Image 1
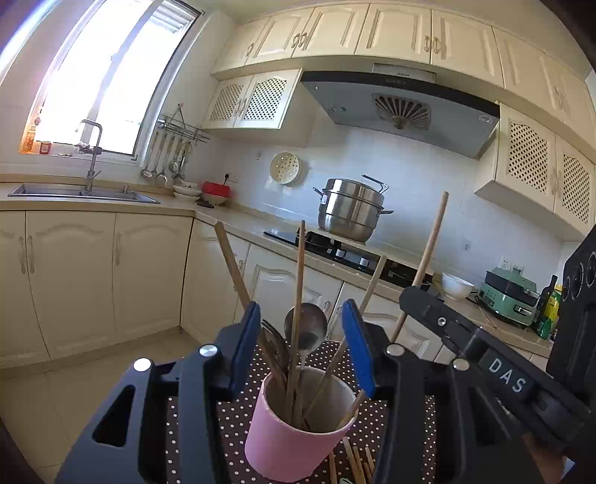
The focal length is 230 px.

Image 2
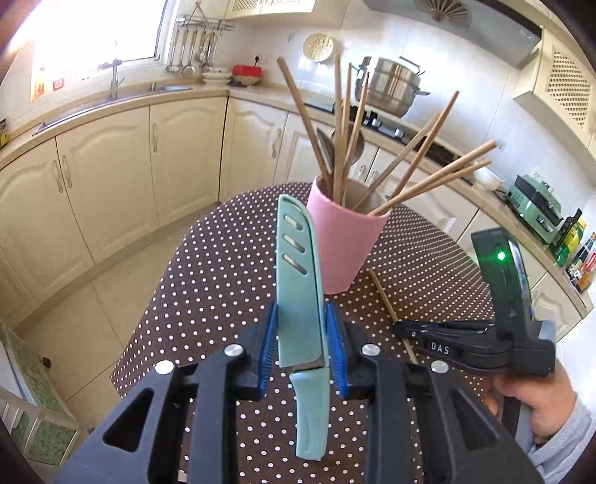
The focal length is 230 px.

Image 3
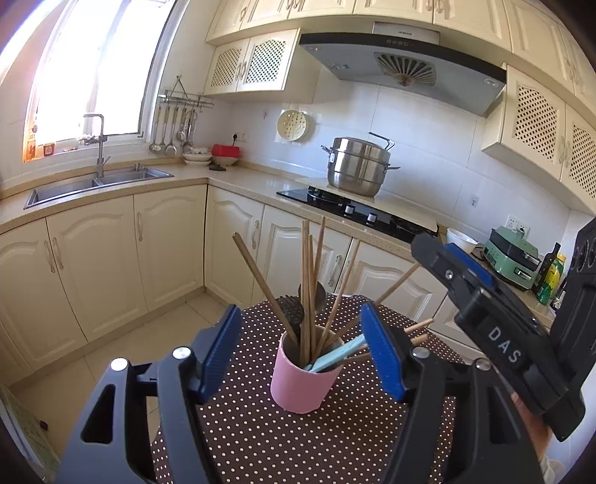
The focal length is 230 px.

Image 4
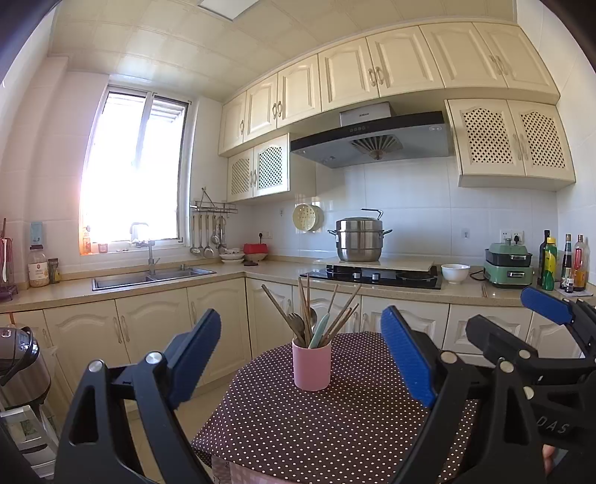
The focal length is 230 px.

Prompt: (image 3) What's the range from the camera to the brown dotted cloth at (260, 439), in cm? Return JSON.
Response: {"value_cm": 20.7}

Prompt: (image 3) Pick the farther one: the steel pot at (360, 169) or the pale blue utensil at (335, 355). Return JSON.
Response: {"value": "steel pot"}

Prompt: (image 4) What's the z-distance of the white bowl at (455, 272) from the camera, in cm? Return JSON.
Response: {"value_cm": 87.4}

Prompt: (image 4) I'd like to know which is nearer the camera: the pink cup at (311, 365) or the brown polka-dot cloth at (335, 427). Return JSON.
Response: {"value": "brown polka-dot cloth"}

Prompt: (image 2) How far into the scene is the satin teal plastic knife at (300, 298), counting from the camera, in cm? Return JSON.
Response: {"value_cm": 11.6}

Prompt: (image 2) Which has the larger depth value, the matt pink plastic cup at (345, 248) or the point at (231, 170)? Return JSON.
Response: {"value": "point at (231, 170)"}

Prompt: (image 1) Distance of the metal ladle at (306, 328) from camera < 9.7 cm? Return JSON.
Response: {"value": false}

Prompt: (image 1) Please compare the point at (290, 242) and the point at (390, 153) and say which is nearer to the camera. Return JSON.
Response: {"value": "point at (290, 242)"}

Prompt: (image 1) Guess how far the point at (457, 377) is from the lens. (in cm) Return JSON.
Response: {"value_cm": 5.9}

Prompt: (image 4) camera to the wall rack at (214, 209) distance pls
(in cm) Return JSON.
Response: {"value_cm": 187.3}

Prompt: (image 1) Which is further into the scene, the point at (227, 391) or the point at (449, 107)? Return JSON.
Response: {"value": "point at (449, 107)"}

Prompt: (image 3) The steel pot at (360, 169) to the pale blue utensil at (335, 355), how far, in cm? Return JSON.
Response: {"value_cm": 88.1}

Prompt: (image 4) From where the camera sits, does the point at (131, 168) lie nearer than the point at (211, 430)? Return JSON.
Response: {"value": false}

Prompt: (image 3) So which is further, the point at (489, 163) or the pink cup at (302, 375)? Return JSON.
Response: {"value": "point at (489, 163)"}

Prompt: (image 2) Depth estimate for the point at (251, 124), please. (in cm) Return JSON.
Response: {"value_cm": 95.5}

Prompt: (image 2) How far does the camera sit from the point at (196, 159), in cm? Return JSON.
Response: {"value_cm": 103.9}

